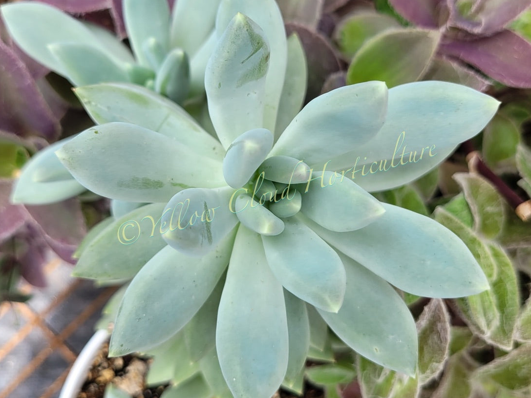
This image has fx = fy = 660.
- Report the depth value at the pale blue-green succulent leaf at [252, 326]. I need it in meters.
= 0.167
- Range to the succulent rosette at [272, 203] in meters?
= 0.179
- Now find how far the succulent rosette at [272, 203] is from the pale blue-green succulent leaf at [252, 326]. I need it in meters.
= 0.033
